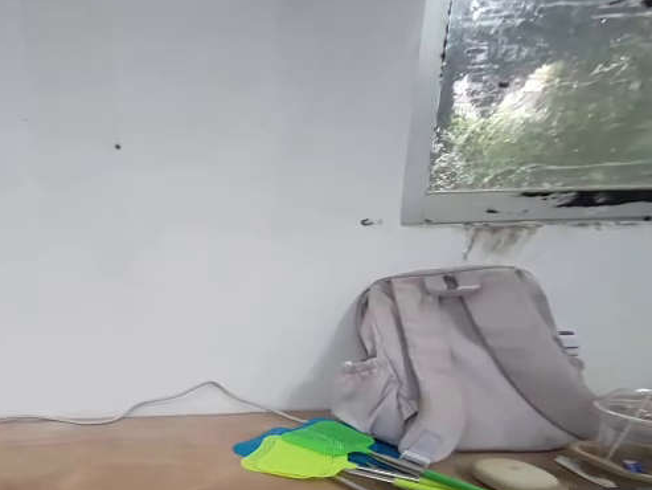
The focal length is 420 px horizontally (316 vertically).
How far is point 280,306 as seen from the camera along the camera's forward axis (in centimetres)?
76.3

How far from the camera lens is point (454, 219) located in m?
0.988

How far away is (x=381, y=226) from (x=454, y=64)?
1.173ft

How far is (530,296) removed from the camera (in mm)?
826

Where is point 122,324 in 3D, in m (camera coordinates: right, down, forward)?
(-0.312, 0.155, 0.638)

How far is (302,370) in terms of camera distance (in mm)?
773

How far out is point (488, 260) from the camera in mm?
940

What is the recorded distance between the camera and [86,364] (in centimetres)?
60.4

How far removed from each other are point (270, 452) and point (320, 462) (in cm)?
6.8

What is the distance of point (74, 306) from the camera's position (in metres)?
0.608

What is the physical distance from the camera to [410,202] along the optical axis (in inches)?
36.09

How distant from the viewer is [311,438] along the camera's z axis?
23.44 inches

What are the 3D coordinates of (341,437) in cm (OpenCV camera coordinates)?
(3.9, 35.3, 60.2)

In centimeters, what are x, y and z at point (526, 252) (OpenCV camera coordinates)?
(32.4, 3.8, 98.3)
